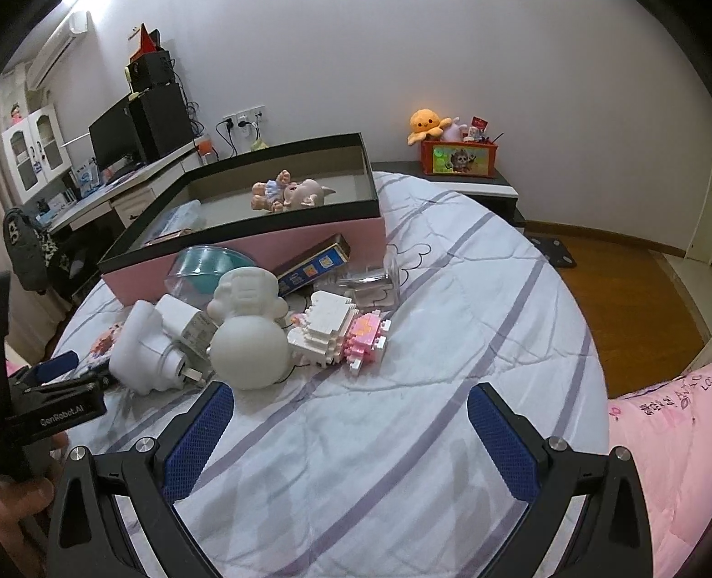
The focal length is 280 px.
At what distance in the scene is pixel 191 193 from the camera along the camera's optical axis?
0.37m

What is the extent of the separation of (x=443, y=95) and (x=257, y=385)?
1.39 meters

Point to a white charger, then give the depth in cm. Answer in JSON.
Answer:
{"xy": [190, 326], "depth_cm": 14.8}

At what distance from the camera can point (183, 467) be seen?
0.06m

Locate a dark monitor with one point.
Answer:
(113, 135)

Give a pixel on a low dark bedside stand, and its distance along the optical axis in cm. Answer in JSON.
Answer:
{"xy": [463, 185], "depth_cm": 103.0}

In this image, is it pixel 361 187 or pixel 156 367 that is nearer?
pixel 156 367

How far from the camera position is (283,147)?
35.3 centimetres

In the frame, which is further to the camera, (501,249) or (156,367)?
(501,249)

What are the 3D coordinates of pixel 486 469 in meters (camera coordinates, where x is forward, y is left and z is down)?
(0.100, -0.062, 0.083)

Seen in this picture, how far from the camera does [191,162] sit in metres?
1.12

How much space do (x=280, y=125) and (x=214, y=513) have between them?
147.8 centimetres

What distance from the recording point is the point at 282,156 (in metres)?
0.36

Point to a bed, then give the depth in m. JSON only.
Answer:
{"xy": [400, 426], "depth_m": 0.125}

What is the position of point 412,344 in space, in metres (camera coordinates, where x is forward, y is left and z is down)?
(0.161, -0.033, 0.032)

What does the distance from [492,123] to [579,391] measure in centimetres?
141.6

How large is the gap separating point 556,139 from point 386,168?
3.192 feet

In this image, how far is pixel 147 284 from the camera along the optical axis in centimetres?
21.0

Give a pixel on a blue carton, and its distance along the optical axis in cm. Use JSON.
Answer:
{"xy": [313, 267], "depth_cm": 18.4}

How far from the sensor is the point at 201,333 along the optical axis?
153 mm

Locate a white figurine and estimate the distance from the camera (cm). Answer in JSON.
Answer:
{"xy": [247, 331], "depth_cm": 14.0}

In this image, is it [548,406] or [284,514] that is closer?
[284,514]

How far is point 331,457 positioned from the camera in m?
0.12
